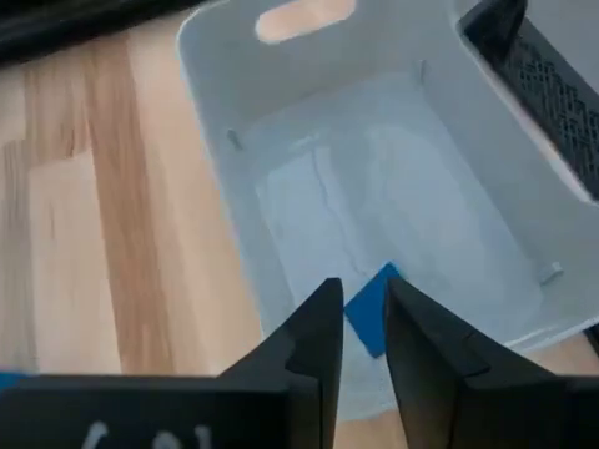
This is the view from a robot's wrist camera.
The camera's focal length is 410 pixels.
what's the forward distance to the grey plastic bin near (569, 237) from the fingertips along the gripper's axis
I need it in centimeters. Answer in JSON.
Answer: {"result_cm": 6.9}
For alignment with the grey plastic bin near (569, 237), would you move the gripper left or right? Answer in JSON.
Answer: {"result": "right"}
